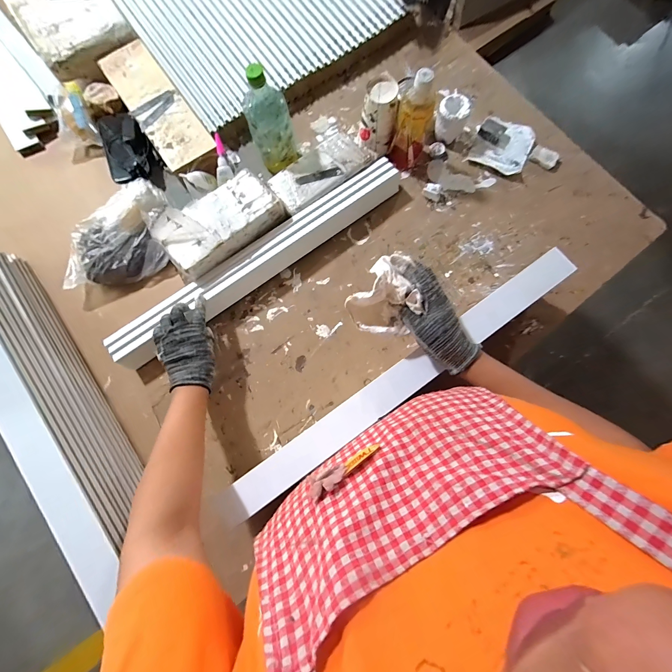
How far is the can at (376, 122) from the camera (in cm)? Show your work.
Opposite edges: (392, 79), (379, 156)
Real span: about 16.4 cm
Span in the image = sqrt((392 - 379)^2 + (156 - 79)^2) = 78 px
Focal length: about 310 px
Depth = focal length * real span / span in the image = 310 * 16.4 / 78 = 65.2 cm
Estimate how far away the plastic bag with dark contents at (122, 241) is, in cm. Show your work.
Opposite edges: (123, 184), (123, 286)
Real span: about 20.4 cm
Span in the image = 286 - 184 = 102 px
Depth = focal length * real span / span in the image = 310 * 20.4 / 102 = 62.0 cm
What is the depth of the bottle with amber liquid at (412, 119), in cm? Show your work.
Opposite edges: (425, 67), (404, 171)
Real span: about 20.8 cm
Span in the image = sqrt((425 - 404)^2 + (171 - 67)^2) = 106 px
Depth = focal length * real span / span in the image = 310 * 20.8 / 106 = 60.8 cm
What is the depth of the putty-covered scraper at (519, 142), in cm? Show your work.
Opposite edges: (474, 137), (558, 165)
Real span: about 19.3 cm
Span in the image = sqrt((558 - 474)^2 + (165 - 137)^2) = 89 px
Depth = focal length * real span / span in the image = 310 * 19.3 / 89 = 67.2 cm
